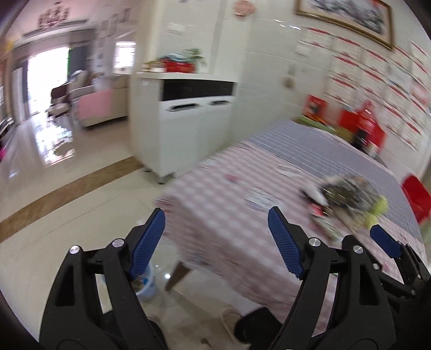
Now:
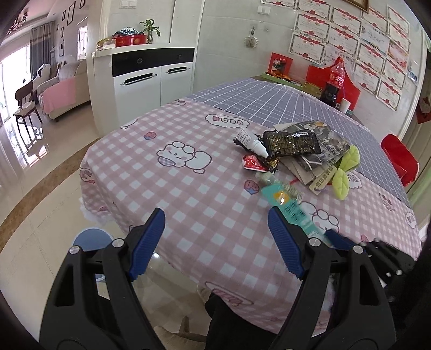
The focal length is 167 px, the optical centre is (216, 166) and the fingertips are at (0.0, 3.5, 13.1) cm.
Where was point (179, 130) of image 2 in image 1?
[255, 177]
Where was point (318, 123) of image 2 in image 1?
[358, 177]
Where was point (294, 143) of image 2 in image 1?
[343, 195]
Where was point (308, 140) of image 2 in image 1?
[353, 193]
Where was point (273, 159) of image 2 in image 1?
[329, 208]
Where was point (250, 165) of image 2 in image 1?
[315, 213]
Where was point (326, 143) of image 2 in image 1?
[364, 195]
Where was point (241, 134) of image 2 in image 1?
[308, 187]
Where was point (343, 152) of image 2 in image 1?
[375, 201]
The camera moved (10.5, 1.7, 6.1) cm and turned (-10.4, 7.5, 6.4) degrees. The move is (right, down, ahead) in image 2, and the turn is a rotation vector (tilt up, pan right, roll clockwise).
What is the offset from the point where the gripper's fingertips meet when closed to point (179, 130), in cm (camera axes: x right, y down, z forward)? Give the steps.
Match in image 1: (255, 177)
Lens distortion: small
Corrected for the turn = (255, 177) rotated by (10.4, -7.5, -6.4) degrees = (232, 144)
Parallax in x = 232 - 179 = 53 px
Pixels from centre = 232 - 216 = 16 px
Depth = (focal length * move right - pixels from centre * move ahead) / parallax = (167 * 10.5 - 16 * 6.1) / 53 = (1753.5 - 97.6) / 53 = 1655.9 / 53 = 31.2 cm
Right of the camera ~ -7.1 cm
Down from the camera ~ -6.8 cm
Offset = (right, down, depth) - fingertips = (-7.1, -6.8, 31.2) - (0.0, 3.5, 13.1) = (-7.1, -10.3, 18.1) cm
Is that point where the fingertips would close? no
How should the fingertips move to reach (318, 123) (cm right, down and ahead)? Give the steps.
Match in image 1: (358, 177)
Lens distortion: too large to triangulate
Depth ~ 26.1 cm
Right of the camera ~ 18.9 cm
Down from the camera ~ -8.0 cm
Offset = (right, down, depth) - fingertips = (18.9, -8.0, 26.1) - (0.0, 3.5, 13.1) = (18.9, -11.5, 13.0) cm
Is that point where the fingertips would close? no
